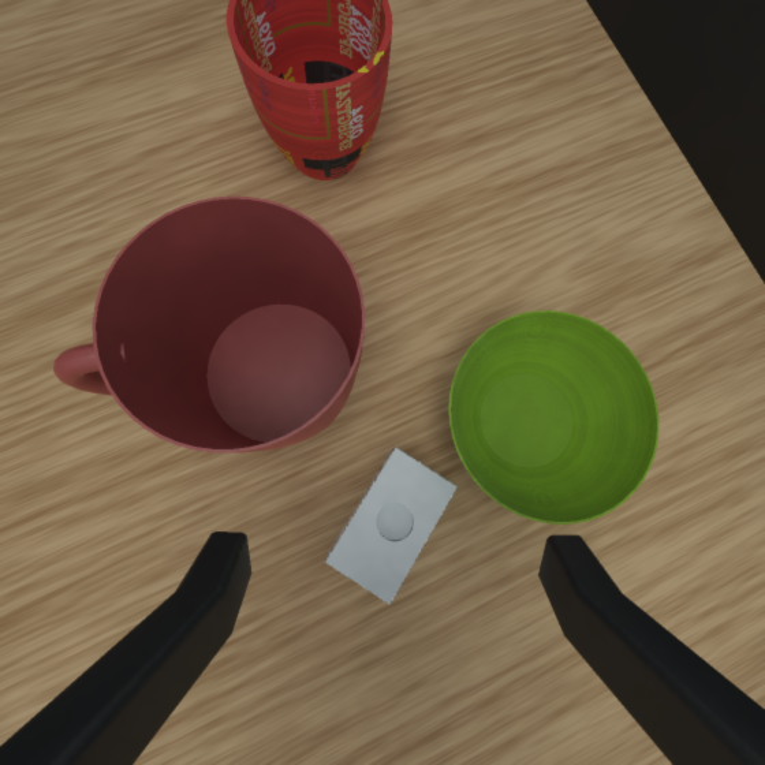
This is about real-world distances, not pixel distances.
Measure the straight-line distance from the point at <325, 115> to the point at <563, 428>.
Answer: ~0.190 metres
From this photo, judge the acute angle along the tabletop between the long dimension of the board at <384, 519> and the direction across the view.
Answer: ~58°
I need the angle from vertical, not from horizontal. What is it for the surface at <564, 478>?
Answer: ~42°
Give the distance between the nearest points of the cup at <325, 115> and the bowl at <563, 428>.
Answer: ~0.114 metres
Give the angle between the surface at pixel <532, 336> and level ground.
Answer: ~56°
